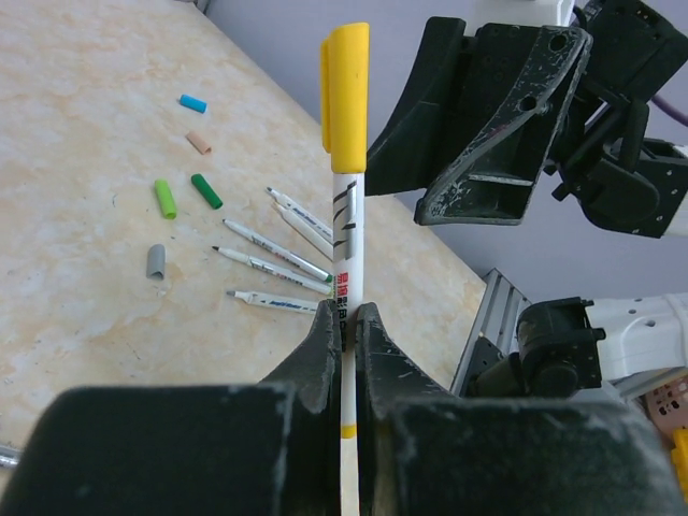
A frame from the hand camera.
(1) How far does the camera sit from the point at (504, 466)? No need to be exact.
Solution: 3 cm
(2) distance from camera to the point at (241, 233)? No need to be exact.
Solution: 43 cm
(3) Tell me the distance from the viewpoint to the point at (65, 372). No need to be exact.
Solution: 26 cm
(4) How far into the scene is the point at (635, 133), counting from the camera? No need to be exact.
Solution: 28 cm
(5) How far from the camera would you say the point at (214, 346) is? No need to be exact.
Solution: 33 cm
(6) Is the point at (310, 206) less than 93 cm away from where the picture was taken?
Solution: yep
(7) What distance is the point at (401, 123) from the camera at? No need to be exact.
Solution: 23 cm
